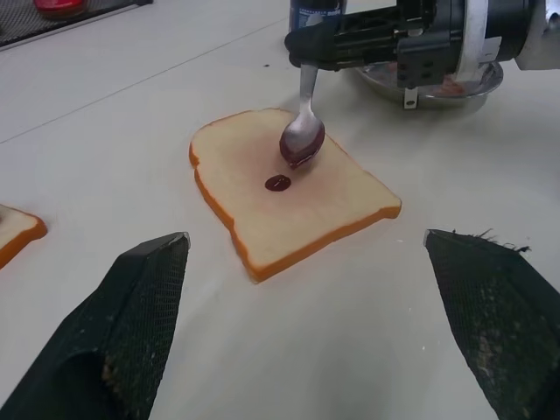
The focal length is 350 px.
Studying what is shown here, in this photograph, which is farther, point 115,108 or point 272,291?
point 115,108

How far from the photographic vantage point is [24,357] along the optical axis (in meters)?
0.16

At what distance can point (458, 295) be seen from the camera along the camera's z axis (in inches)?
3.31

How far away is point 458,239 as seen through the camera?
87 mm

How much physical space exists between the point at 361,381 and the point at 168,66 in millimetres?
334

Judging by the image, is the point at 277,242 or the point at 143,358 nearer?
the point at 143,358

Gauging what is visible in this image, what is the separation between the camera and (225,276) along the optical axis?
7.54 inches

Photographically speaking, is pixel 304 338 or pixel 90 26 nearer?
pixel 304 338

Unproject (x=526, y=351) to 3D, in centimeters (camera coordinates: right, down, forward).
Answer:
(4.5, 2.5, 6.2)

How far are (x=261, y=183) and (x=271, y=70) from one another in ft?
0.57

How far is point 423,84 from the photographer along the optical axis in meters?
0.21

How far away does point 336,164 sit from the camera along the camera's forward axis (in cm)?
24.0

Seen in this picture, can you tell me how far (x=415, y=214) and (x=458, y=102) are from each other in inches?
5.30

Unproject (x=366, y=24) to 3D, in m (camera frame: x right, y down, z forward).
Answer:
(0.054, -0.117, 0.208)

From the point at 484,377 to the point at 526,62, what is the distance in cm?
19.9

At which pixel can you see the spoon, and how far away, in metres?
(304,134), 0.211 metres

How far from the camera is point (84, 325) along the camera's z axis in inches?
2.39

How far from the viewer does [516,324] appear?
0.211ft
